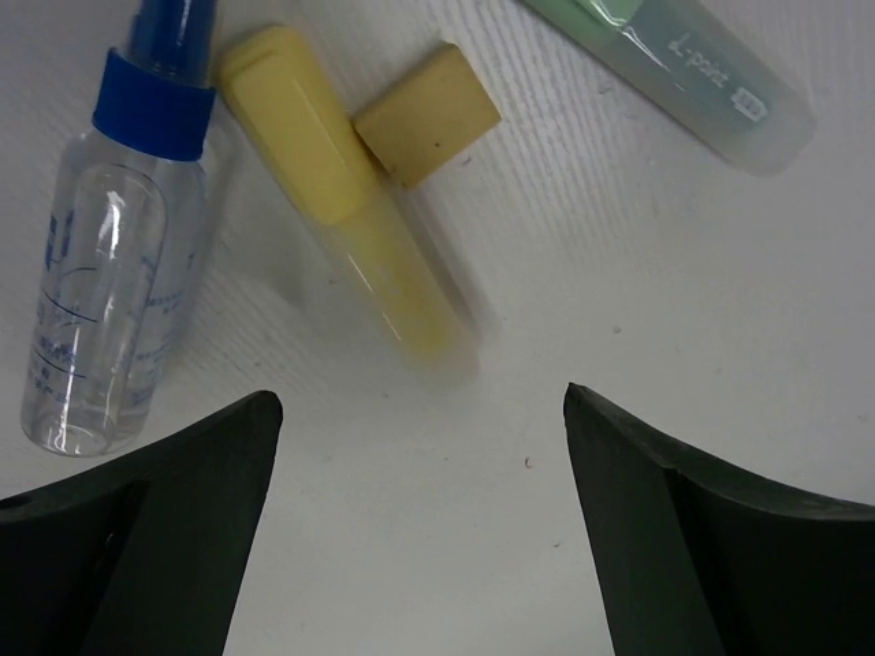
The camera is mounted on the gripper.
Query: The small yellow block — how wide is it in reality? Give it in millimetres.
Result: 23 millimetres
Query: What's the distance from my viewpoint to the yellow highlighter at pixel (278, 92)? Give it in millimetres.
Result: 124 millimetres
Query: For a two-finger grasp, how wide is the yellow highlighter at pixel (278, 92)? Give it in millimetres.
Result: 21 millimetres
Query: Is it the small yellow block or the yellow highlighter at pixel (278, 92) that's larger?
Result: The yellow highlighter
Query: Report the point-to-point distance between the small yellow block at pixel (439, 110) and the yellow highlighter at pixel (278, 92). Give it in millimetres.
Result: 39 millimetres
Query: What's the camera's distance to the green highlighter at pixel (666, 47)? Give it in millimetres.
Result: 138 millimetres
